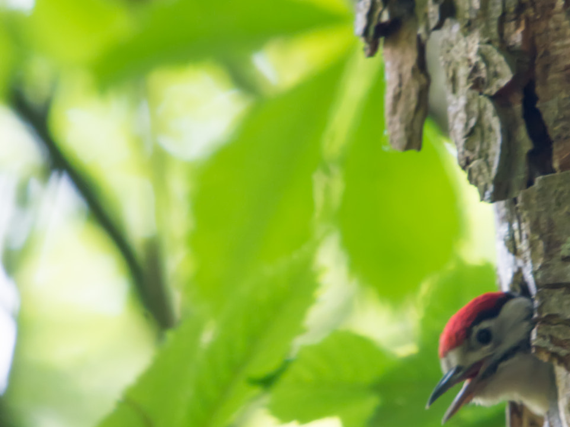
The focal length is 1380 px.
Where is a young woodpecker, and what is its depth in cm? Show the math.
Position in the image: (493, 356)
Endpoints: (471, 303), (540, 416)
Size in pixels = √((540 − 471)² + (416 − 303)²) = 132 px
Physical size ≈ 3.8 cm
Distance from the camera = focal length × physical size / size in pixels = 1380 × 3.8 / 132 = 39.7 cm
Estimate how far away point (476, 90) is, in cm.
35.3
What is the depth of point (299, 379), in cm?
45.2
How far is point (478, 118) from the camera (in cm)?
35.2
